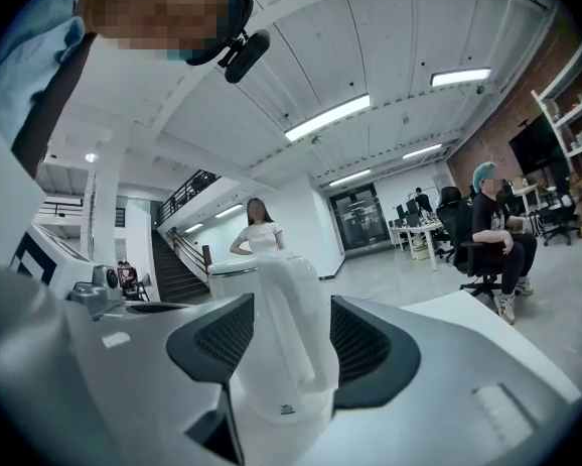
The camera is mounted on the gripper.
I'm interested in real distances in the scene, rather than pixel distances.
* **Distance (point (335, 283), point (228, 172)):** 3.07 m
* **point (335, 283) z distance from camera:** 3.05 m
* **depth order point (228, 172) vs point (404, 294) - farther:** point (228, 172)
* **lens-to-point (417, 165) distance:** 3.80 m
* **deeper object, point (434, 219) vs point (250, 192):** point (250, 192)
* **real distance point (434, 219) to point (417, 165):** 3.05 m
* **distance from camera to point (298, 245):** 3.85 m
